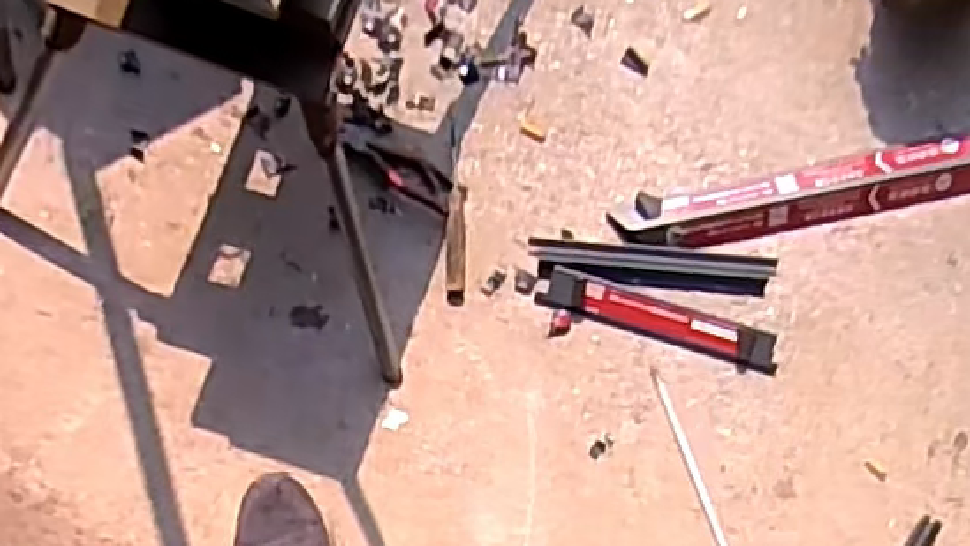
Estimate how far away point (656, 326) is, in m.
1.284
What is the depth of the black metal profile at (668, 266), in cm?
129.5
